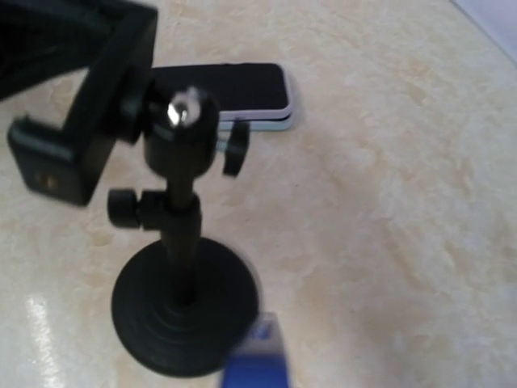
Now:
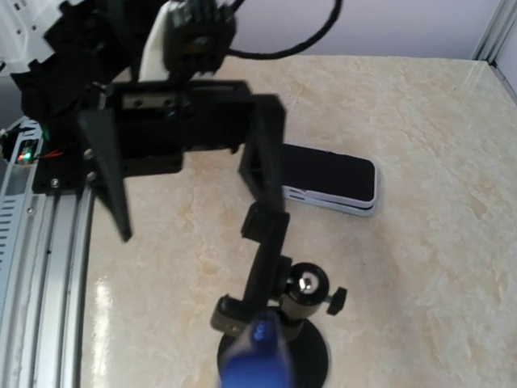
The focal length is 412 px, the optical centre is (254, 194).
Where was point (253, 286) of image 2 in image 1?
moved
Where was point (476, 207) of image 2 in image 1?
[413, 93]
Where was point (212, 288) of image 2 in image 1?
[108, 263]
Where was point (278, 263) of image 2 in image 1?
moved
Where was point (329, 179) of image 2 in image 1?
[228, 93]
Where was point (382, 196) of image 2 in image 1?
[300, 103]
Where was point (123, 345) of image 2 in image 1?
[14, 363]
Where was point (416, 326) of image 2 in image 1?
[379, 246]
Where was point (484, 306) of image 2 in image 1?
[453, 203]
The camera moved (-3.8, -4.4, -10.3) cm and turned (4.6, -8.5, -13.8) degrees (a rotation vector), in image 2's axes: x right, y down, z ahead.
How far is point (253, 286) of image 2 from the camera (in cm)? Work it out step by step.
Same point in image 1: it moved, so can't triangulate
Estimated depth ≈ 22.0 cm
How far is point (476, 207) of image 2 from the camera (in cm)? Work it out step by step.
Same point in image 1: (413, 93)
Lens distortion: too large to triangulate
Estimated depth ≈ 53.0 cm
